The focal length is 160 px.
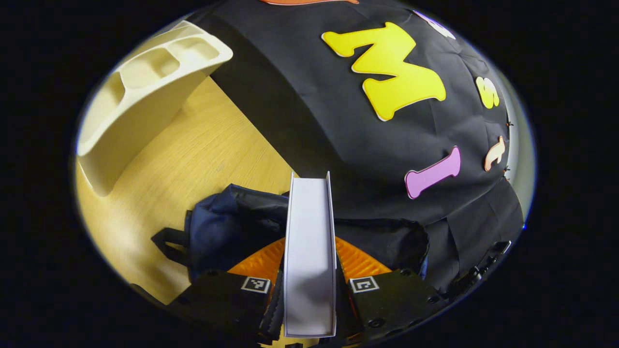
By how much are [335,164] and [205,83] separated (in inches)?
19.29

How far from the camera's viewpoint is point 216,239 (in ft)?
0.564

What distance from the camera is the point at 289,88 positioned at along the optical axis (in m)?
0.332

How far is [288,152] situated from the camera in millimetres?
475

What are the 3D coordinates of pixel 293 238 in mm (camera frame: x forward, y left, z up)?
(112, 12, -56)

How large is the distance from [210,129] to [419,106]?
568 mm

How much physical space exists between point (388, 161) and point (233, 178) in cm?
44.0

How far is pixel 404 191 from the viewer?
1.577 ft

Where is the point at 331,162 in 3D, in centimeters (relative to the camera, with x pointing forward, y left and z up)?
(46.8, -7.0, 4.8)

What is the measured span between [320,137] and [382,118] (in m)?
0.197

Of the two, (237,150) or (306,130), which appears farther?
(306,130)

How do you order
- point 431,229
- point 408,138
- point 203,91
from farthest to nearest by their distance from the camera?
1. point 431,229
2. point 408,138
3. point 203,91

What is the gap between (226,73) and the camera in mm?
283

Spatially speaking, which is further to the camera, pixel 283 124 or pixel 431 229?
pixel 431 229

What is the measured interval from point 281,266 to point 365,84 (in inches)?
18.01

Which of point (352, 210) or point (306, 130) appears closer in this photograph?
point (306, 130)

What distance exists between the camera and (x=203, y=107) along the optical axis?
26.9 centimetres

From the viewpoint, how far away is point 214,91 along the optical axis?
309 mm

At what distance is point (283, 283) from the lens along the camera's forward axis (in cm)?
8.0

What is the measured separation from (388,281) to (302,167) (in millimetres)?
455

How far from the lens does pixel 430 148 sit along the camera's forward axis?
0.383 metres

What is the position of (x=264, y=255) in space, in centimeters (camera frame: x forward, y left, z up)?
(10.4, 3.6, -7.2)

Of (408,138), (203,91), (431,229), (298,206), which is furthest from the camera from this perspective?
(431,229)
